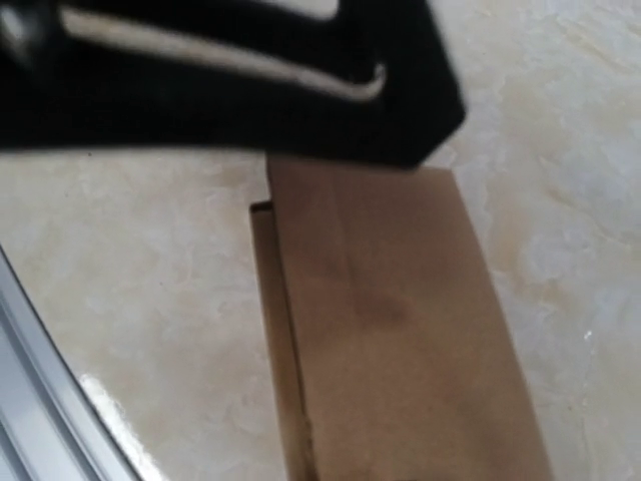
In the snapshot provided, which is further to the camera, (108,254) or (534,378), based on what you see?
(108,254)

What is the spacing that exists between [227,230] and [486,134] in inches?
6.14

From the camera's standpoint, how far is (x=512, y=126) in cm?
28.6

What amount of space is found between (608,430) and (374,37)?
22.0cm

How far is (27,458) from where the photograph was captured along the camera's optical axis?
0.686 feet

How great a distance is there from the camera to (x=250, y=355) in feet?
0.760

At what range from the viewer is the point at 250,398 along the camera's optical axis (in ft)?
0.728

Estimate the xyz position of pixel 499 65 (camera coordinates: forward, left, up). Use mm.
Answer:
(309, -119, 113)

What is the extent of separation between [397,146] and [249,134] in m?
0.025

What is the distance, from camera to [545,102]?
29.4 cm

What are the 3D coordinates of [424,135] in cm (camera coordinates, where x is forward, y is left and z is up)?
(8.1, -1.8, 1.7)

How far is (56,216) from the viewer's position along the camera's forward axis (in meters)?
0.271

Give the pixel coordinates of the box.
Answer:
(391, 331)

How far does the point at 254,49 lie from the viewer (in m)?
0.106

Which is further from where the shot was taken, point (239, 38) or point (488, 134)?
point (488, 134)

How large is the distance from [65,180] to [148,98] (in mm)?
256

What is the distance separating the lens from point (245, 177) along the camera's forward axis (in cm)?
27.8

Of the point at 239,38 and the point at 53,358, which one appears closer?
the point at 239,38
